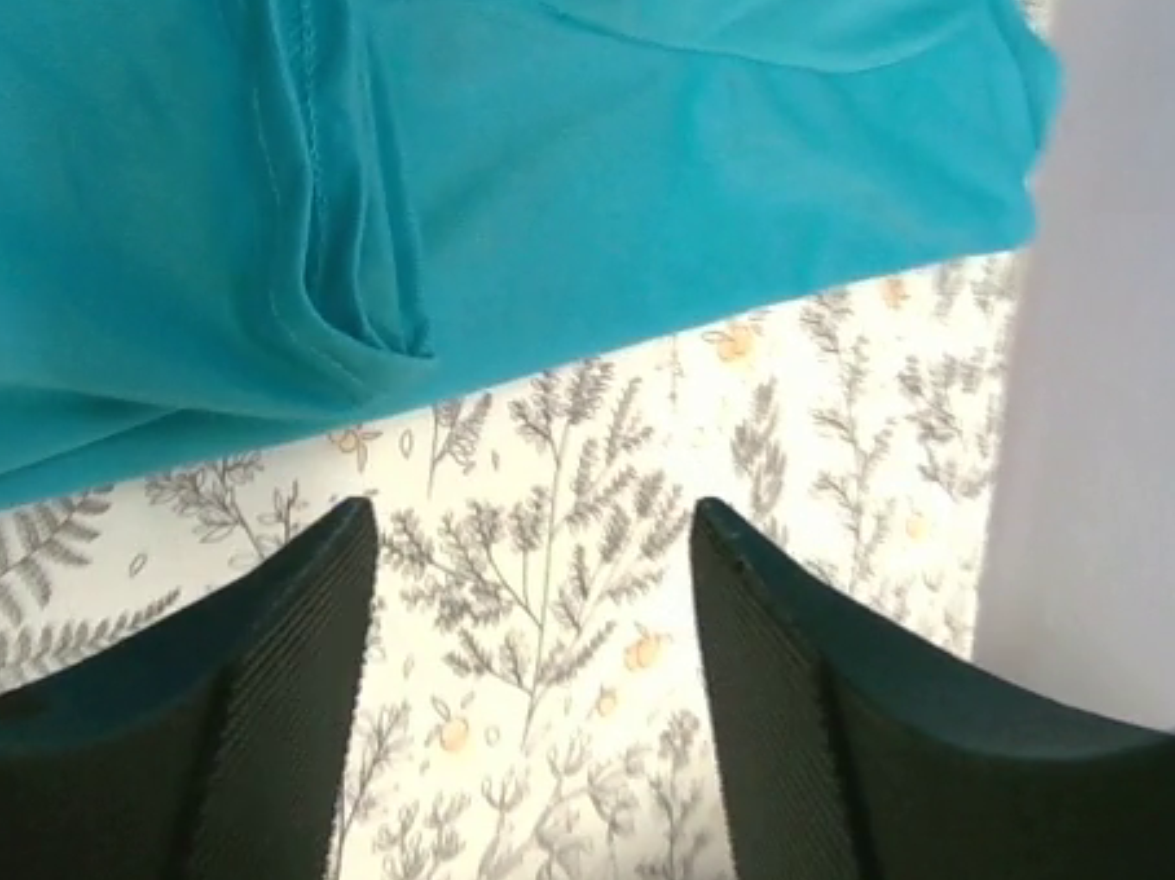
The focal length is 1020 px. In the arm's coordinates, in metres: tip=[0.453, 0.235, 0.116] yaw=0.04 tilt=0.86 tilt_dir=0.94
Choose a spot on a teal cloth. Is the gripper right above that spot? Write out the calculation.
Teal cloth: at (185, 107)
Spot straight below the gripper: (322, 414)
Gap right in the picture ≈ -0.020 m
Gap up in the picture ≈ 0.060 m
Picture right, in the arm's axes = (cos(yaw), sin(yaw)) = (cos(0.04), sin(0.04)) = (0.999, 0.040)
Picture up, in the arm's axes = (-sin(yaw), cos(yaw)) = (-0.040, 0.999)
Move = gap right × picture right + gap up × picture up = -0.020 × (0.999, 0.040) + 0.060 × (-0.040, 0.999) = (-0.022, 0.059) m
Goal = tip + move = (0.453, 0.235) + (-0.022, 0.059) = (0.431, 0.294) m
Length of the move = √((-0.022)² + 0.059²) = 0.063 m
Lined up (within 0.02 m)? 0.063 ≥ 0.02, so no
